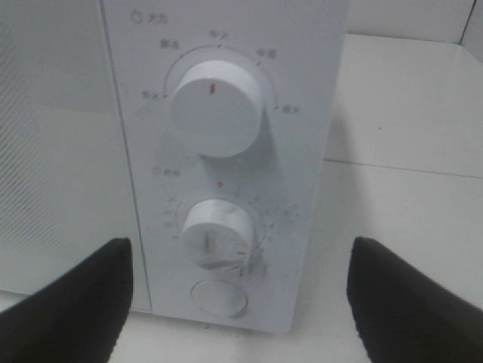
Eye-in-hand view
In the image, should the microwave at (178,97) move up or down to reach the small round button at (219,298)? down
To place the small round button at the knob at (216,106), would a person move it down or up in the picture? up
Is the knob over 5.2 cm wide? No
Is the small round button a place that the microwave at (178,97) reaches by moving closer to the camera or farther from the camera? farther
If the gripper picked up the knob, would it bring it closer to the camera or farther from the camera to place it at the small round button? farther
